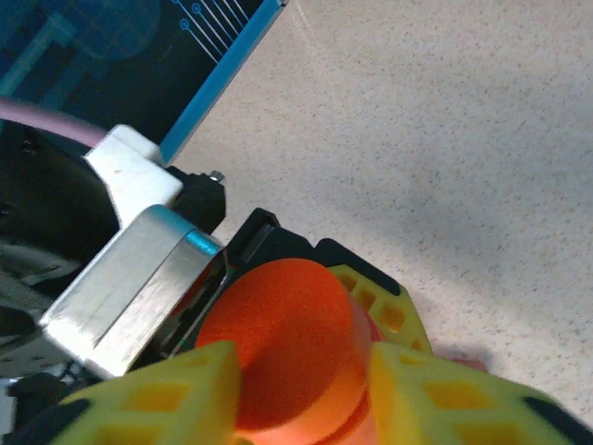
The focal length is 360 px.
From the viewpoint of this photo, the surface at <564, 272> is 324 millimeters away.
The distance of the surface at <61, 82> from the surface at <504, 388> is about 678 millimeters.
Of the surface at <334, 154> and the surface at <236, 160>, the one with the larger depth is the surface at <236, 160>.
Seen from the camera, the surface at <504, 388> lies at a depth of 66 millimeters.
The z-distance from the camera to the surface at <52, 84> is 544 millimeters.
